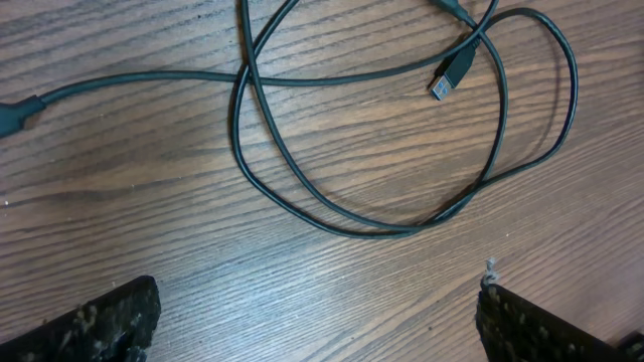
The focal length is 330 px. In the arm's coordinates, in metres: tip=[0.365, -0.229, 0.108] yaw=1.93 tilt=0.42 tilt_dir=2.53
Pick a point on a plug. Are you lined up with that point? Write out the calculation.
Plug: at (18, 111)
Spot straight below the gripper: (256, 196)
Gap right in the image ≈ -0.109 m
Gap up in the image ≈ 0.052 m
Image right, in the arm's axes = (cos(yaw), sin(yaw)) = (cos(1.93), sin(1.93)) = (-0.352, 0.936)
Image up, in the arm's axes = (-sin(yaw), cos(yaw)) = (-0.936, -0.352)
Move = gap right × image right + gap up × image up = -0.109 × (-0.352, 0.936) + 0.052 × (-0.936, -0.352) = (-0.010, -0.120) m
Target = tip + move = (0.365, -0.229) + (-0.010, -0.120) = (0.355, -0.349) m
Distance to move = √((-0.010)² + (-0.120)²) = 0.120 m
Lined up (within 0.02 m)? 0.120 ≥ 0.02, so no
